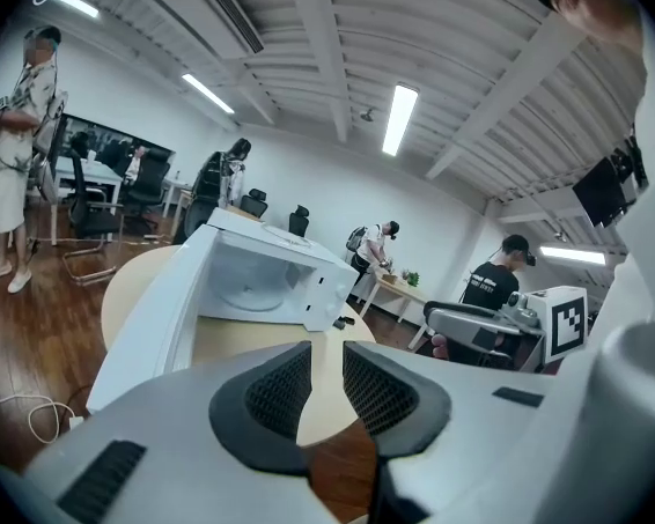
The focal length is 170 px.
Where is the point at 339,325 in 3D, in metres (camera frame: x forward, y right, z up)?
(0.697, 0.050, -0.263)

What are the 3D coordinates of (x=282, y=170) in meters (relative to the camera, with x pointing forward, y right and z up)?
(3.260, -0.911, 1.861)

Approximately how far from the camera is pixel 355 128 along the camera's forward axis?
2.810m

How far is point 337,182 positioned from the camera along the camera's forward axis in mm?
3101

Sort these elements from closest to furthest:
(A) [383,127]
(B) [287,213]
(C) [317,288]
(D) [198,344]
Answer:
(D) [198,344] < (C) [317,288] < (A) [383,127] < (B) [287,213]

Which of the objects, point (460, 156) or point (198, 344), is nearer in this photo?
point (198, 344)

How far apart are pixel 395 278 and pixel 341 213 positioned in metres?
1.543

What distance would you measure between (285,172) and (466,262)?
3922mm

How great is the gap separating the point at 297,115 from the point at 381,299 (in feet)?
13.680

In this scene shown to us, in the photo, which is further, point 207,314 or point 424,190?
point 424,190

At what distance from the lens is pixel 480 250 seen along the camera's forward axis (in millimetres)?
2614

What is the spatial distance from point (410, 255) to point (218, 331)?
126.55 inches

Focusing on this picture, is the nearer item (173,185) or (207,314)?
(207,314)

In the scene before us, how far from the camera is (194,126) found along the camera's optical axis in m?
2.798

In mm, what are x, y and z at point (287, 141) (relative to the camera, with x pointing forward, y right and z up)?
(3154, -835, 2498)

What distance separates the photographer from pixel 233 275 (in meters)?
0.591

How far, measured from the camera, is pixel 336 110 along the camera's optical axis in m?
2.075

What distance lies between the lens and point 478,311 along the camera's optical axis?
0.610 ft

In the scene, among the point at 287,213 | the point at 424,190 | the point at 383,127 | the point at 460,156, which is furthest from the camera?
the point at 287,213

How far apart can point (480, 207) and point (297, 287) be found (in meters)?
3.825

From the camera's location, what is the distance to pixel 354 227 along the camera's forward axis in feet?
10.363

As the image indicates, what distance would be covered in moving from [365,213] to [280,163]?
6.599 feet

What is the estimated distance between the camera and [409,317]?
3250 millimetres
